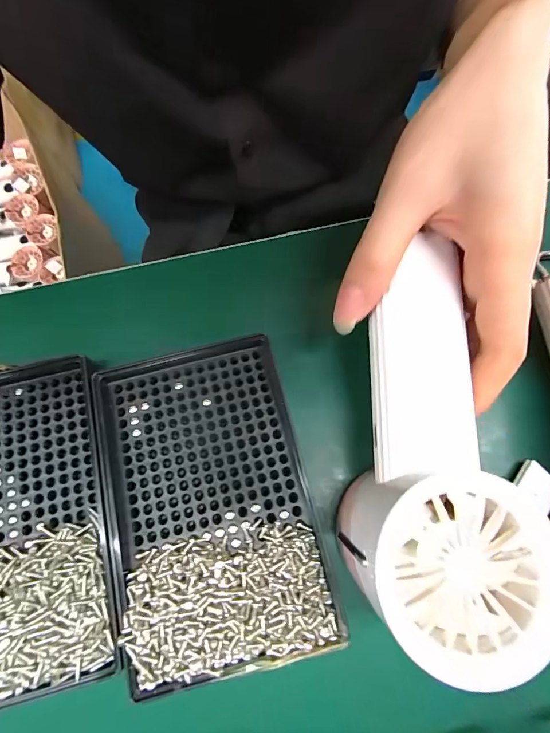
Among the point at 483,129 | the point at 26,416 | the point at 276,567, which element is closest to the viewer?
the point at 483,129

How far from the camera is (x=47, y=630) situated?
141 mm

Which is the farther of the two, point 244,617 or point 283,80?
point 283,80

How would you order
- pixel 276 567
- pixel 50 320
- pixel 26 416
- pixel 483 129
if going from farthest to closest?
pixel 50 320, pixel 26 416, pixel 276 567, pixel 483 129

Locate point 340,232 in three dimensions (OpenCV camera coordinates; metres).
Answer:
(0.038, -0.078, 0.207)

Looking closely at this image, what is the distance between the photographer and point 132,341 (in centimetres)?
23.8

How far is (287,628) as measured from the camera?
14.1 cm

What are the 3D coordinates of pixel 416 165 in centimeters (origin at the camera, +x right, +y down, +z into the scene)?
(5.3, -7.5, 13.4)

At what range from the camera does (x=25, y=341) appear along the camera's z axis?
21.2 cm

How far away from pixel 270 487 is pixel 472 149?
15.8 centimetres

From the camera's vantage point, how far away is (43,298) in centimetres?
21.6

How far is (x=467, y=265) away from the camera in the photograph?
144 mm

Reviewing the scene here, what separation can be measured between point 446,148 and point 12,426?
8.78 inches

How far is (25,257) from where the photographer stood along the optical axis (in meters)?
0.667

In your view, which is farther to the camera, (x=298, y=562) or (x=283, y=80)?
(x=283, y=80)

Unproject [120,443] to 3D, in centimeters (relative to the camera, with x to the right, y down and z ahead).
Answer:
(-7.4, 3.7, 17.2)

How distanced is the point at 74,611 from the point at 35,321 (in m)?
0.158

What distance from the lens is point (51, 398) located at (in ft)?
0.582

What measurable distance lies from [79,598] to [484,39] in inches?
10.81

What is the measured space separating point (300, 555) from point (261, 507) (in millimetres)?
26

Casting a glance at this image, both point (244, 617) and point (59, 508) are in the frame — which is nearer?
point (244, 617)

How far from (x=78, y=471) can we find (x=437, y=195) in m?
0.194

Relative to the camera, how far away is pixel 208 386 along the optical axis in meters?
0.179
